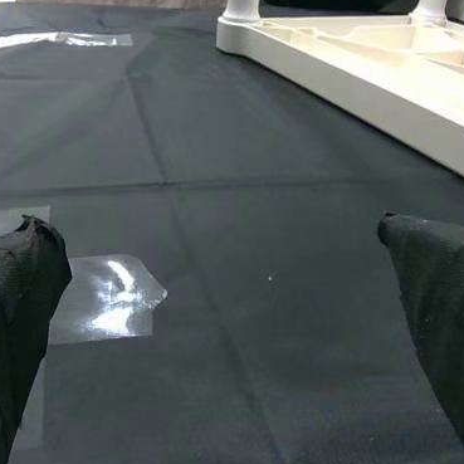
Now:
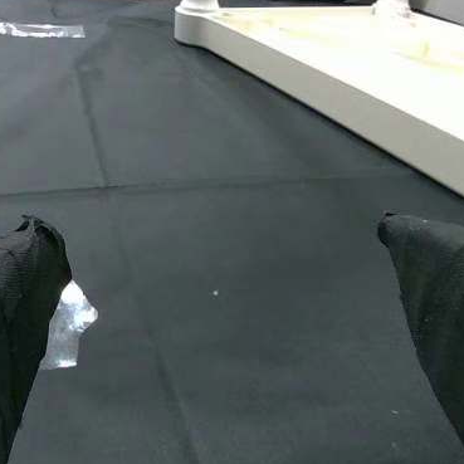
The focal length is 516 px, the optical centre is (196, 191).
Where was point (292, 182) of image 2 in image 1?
[336, 182]
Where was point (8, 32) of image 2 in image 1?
[63, 40]
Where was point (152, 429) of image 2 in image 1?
[223, 390]
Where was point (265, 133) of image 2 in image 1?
[309, 137]
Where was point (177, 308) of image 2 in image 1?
[237, 290]
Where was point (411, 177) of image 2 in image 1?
[450, 180]
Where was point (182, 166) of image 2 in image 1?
[233, 166]
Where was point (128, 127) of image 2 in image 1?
[180, 130]
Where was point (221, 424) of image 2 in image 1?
[283, 388]
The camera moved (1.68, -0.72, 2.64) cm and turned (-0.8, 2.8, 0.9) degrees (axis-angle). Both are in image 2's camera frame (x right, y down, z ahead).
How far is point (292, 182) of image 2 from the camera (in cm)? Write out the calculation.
Match in image 1: (336, 182)
Lens distortion: small
Without the rotation = (336, 182) rotated by (0.8, -2.8, -0.9) degrees = (309, 173)
Disparity in x = 309 - 292 = 17 px
Pixels from centre = 309 - 196 = 113 px
Depth = (focal length × move right - pixels from centre × move ahead) / disparity = (516 × 1.68 - 113 × 2.64) / 17 = (866.88 - 298.32) / 17 = 568.56 / 17 = 33.4 cm
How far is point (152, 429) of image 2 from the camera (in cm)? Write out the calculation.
Match in image 1: (223, 390)
Lens distortion: small
Without the rotation = (223, 390) rotated by (0.8, -2.8, -0.9) degrees = (201, 381)
Disparity in x = 201 - 152 = 49 px
Pixels from centre = 201 - 196 = 5 px
Depth = (focal length × move right - pixels from centre × move ahead) / disparity = (516 × 1.68 - 5 × 2.64) / 49 = (866.88 - 13.2) / 49 = 853.68 / 49 = 17.4 cm
